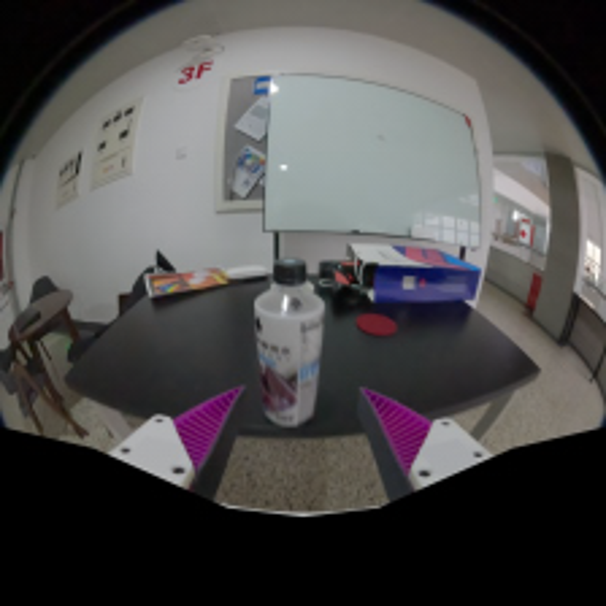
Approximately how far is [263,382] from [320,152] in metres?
1.03

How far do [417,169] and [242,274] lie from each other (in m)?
0.99

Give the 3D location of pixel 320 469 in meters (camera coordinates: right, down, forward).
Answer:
(0.078, 0.764, 0.880)

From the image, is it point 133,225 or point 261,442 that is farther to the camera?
point 133,225

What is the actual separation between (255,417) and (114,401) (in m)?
0.22

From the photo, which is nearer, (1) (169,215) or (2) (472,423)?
(2) (472,423)

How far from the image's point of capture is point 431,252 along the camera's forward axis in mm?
796

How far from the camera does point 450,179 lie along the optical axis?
0.96 metres

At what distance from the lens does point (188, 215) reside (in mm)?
1371

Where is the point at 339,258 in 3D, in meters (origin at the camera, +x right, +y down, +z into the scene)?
(0.230, -0.280, 1.483)

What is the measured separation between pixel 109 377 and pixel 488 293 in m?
4.45

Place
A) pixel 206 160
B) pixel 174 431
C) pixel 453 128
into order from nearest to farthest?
pixel 174 431 < pixel 453 128 < pixel 206 160

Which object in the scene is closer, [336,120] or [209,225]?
[336,120]

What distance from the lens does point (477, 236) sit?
3.474 feet

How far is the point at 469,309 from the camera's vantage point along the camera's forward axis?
579 millimetres

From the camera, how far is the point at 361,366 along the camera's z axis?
36.6cm

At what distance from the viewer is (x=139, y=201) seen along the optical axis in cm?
128.7

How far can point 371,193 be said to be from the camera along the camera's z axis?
982 mm

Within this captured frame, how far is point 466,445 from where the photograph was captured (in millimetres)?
66

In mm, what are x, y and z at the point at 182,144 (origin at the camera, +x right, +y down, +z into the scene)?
(-814, -1061, 1162)

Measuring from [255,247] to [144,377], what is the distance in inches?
50.03

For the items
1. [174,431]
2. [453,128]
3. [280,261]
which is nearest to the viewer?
[174,431]

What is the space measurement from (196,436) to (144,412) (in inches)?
9.68
